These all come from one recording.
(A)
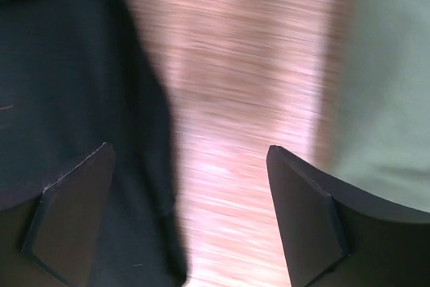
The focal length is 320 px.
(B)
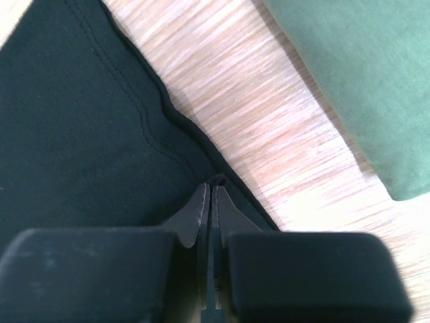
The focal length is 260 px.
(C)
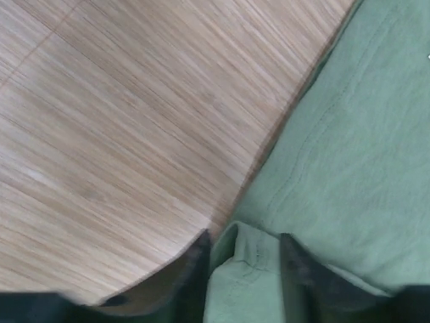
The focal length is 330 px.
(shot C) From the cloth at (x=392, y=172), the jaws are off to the left as seen in the photo.
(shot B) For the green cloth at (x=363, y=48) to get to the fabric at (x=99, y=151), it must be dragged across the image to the left.
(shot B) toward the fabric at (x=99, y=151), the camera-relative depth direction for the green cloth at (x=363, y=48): farther
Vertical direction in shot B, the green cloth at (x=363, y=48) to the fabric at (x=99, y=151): down.
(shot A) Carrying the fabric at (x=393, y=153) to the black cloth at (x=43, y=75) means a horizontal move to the left in the frame.
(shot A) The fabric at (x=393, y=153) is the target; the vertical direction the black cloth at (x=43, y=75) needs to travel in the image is down.
